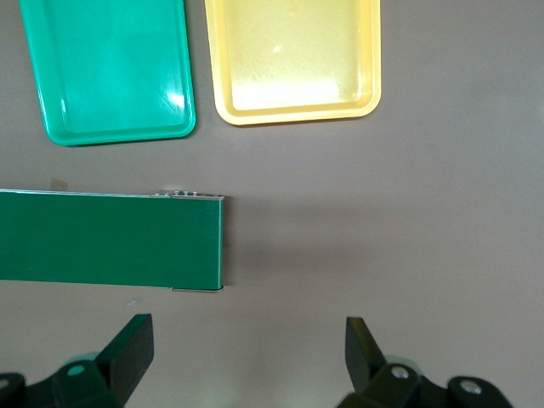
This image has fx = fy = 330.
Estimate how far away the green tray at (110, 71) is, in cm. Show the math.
Real size ≈ 24.9 cm
Edge pixels: (34, 74), (189, 62)
Size in the image = √((189 − 34)² + (74 − 62)²) = 155 px
Depth = focal length × real size ÷ size in the image = 330 × 24.9 ÷ 155 = 53.0 cm
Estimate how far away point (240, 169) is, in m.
0.568
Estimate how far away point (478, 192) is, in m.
0.568
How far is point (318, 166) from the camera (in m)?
0.564
